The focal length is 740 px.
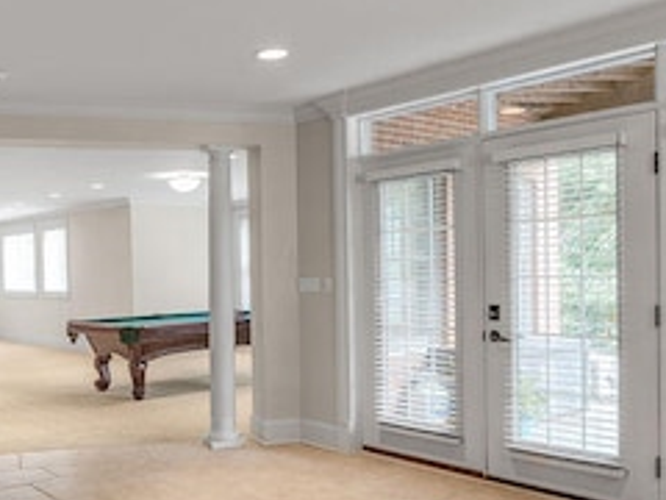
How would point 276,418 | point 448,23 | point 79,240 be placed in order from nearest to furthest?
point 448,23 → point 276,418 → point 79,240

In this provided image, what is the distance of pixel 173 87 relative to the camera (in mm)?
4645

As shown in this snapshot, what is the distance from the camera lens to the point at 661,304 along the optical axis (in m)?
3.90

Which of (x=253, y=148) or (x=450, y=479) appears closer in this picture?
(x=450, y=479)

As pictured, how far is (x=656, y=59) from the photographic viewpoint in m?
3.97

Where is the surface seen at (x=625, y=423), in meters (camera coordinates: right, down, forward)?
(1.37, 0.87, 4.02)

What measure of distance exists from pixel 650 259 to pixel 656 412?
0.73 m

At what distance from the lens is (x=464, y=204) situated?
4.64m

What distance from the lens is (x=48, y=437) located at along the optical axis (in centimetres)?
531

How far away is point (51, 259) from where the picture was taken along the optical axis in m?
12.2

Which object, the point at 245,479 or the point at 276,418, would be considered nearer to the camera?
the point at 245,479

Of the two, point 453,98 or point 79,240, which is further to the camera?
point 79,240

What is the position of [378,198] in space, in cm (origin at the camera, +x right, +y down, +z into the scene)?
(24, -33, 513)

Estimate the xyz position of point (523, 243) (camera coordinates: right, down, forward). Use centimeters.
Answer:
(98, -2, 441)

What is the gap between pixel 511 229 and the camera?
14.6 ft

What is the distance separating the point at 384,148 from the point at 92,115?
1.97 metres

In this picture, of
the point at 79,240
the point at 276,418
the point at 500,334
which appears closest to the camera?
the point at 500,334

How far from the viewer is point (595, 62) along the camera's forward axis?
420 centimetres

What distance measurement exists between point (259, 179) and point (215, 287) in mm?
870

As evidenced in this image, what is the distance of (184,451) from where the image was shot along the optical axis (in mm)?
5054

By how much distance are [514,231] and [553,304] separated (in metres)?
0.45

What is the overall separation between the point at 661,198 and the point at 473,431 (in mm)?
1635

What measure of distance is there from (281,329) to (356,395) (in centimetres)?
71
